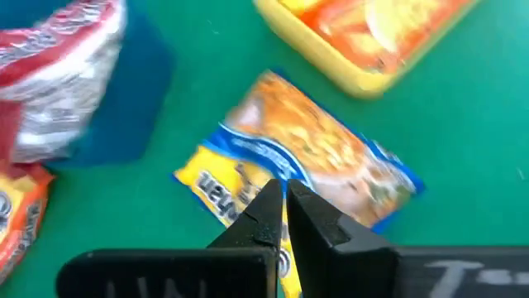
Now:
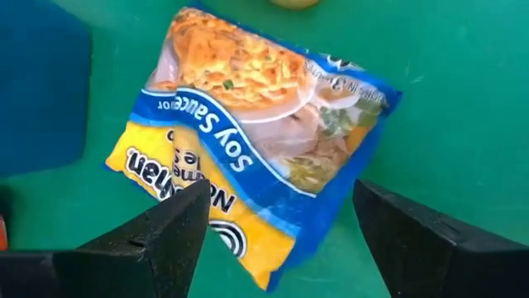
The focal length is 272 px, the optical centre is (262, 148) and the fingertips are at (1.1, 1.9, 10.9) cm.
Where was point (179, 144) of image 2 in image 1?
[253, 179]
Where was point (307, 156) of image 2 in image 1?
[353, 214]
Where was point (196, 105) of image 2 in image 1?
[279, 157]
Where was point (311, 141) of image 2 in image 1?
[360, 204]
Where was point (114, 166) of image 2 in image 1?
[183, 180]
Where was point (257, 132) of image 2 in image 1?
[322, 189]
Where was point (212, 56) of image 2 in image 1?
[297, 123]
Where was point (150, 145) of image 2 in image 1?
[220, 171]
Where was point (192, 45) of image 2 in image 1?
[280, 109]
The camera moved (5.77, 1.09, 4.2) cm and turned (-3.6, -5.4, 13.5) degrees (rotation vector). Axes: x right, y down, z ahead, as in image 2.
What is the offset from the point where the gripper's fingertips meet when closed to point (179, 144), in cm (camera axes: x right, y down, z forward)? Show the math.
Match in image 1: (253, 179)
Lens distortion: small
With the camera's turn undone = (253, 179) rotated by (3.6, 5.4, -13.5) degrees = (284, 160)
Shift in x = 284 - 179 = 105 px
Pixels from centre = 284 - 262 = 22 px
Depth = (focal length × move right - pixels from centre × move ahead) / shift = (272 × 5.77 - 22 × 4.2) / 105 = (1569.44 - 92.4) / 105 = 1477.04 / 105 = 14.1 cm
Right of the camera = (x - centre x) × depth / focal length = (179 - 262) × 14.1 / 272 = -4.3 cm
Down from the camera = (y - centre y) × depth / focal length = (144 - 148) × 14.1 / 272 = -0.2 cm
Offset = (right, down, depth) - fingertips = (-4.3, -0.2, 14.1) - (1.1, 1.9, 10.9) = (-5.4, -2.1, 3.2) cm
Would the fingertips close on that exact spot? no
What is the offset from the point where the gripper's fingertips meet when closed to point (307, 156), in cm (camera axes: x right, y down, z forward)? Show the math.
Match in image 1: (353, 214)
Lens distortion: small
With the camera's turn undone = (353, 214) rotated by (3.6, 5.4, -13.5) degrees = (393, 172)
Shift in x = 393 - 307 = 86 px
Pixels from centre = 393 - 262 = 131 px
Depth = (focal length × move right - pixels from centre × move ahead) / shift = (272 × 5.77 - 131 × 4.2) / 86 = (1569.44 - 550.2) / 86 = 1019.24 / 86 = 11.9 cm
Right of the camera = (x - centre x) × depth / focal length = (307 - 262) × 11.9 / 272 = 2.0 cm
Down from the camera = (y - centre y) × depth / focal length = (156 - 148) × 11.9 / 272 = 0.4 cm
Offset = (right, down, depth) - fingertips = (2.0, 0.4, 11.9) - (1.1, 1.9, 10.9) = (0.9, -1.5, 1.0) cm
Would the fingertips close on that exact spot? maybe
